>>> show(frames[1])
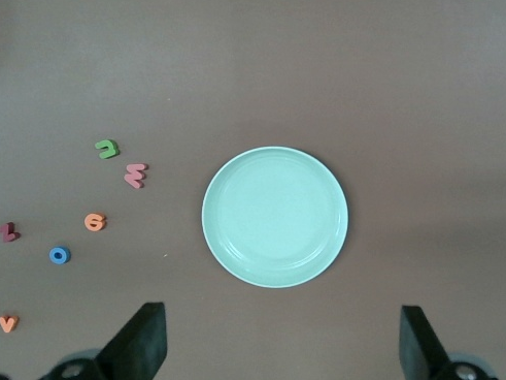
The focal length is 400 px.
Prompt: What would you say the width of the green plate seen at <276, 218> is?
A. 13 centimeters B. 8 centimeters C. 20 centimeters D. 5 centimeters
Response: C

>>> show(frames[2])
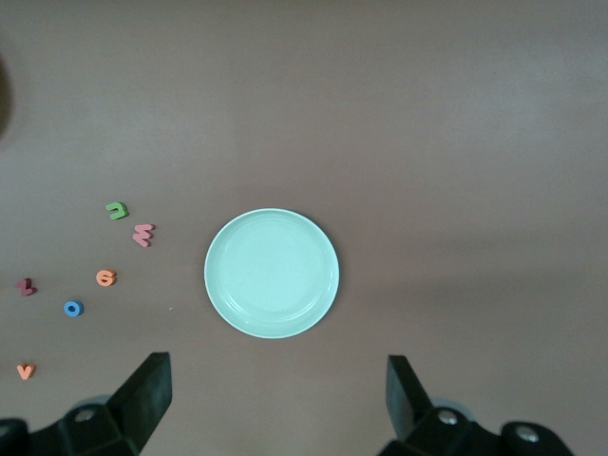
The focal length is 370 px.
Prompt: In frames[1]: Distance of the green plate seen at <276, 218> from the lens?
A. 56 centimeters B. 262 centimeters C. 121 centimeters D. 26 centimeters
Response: A

